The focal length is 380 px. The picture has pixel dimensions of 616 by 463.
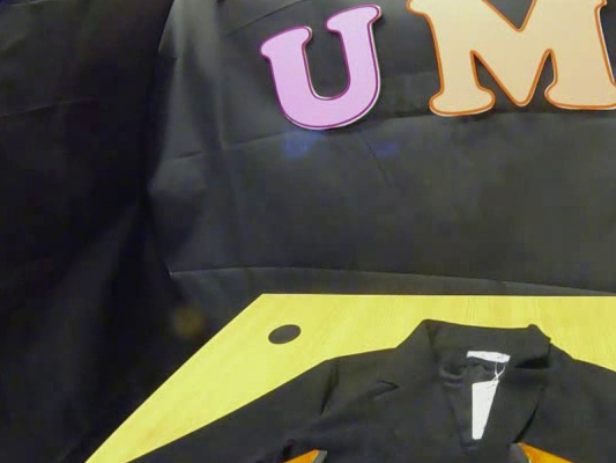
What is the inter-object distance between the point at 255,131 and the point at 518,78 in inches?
22.09

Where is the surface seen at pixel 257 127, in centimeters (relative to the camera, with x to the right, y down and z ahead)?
(-12.8, -27.7, 86.2)

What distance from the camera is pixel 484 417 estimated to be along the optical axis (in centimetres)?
29.1

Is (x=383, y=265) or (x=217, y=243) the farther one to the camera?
(x=217, y=243)

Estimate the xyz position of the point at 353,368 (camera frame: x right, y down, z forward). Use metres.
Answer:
(0.051, 0.185, 0.430)

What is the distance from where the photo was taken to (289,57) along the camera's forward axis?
77.4 centimetres

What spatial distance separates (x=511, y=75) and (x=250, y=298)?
0.85 meters

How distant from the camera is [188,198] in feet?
3.38

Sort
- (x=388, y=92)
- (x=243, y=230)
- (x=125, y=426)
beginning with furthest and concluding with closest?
(x=243, y=230) → (x=388, y=92) → (x=125, y=426)

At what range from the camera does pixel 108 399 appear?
0.80 m

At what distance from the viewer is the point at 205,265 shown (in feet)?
3.48

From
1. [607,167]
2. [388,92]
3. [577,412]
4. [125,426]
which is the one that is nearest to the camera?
[577,412]

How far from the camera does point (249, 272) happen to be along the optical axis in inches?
38.85

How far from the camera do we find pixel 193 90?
92.6cm

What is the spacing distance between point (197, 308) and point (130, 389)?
13.55 inches

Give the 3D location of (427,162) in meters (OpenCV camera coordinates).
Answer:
(0.219, -0.159, 0.704)

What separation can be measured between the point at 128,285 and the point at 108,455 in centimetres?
63.8

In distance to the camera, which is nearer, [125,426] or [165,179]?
[125,426]

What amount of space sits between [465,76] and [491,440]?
0.67 meters

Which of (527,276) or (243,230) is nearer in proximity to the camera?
(527,276)

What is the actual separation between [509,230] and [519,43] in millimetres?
420

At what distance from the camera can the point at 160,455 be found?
1.093 feet

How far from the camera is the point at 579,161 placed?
1.781 feet
